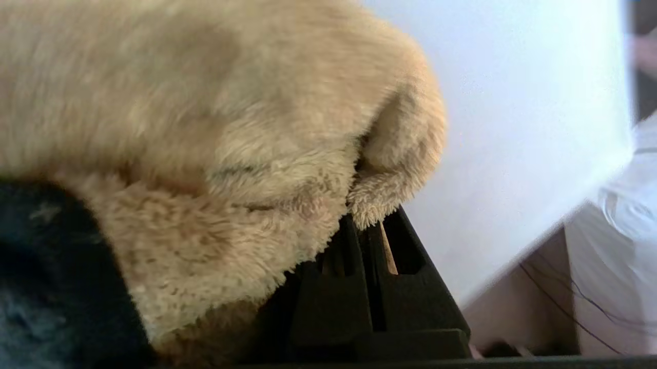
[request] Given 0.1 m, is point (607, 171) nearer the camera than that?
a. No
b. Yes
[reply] a.
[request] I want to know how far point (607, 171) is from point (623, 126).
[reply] 0.02 m.
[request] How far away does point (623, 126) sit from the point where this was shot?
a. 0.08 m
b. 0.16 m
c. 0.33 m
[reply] b.
